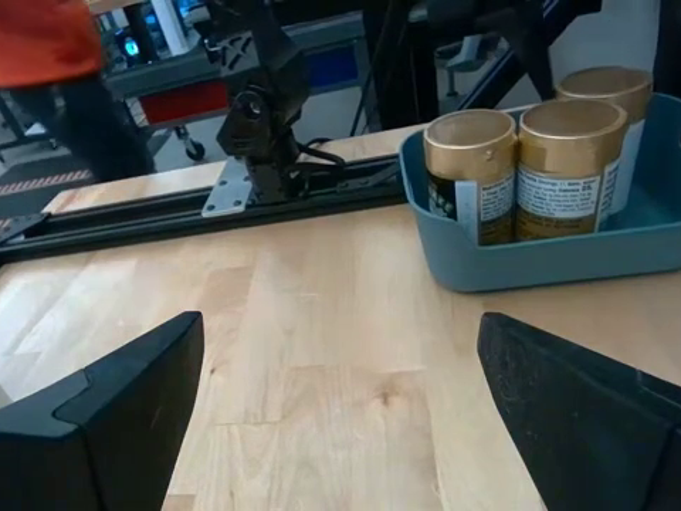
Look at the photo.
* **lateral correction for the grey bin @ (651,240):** right
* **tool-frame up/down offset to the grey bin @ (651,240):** down 32 millimeters
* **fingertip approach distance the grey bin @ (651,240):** 181 millimeters
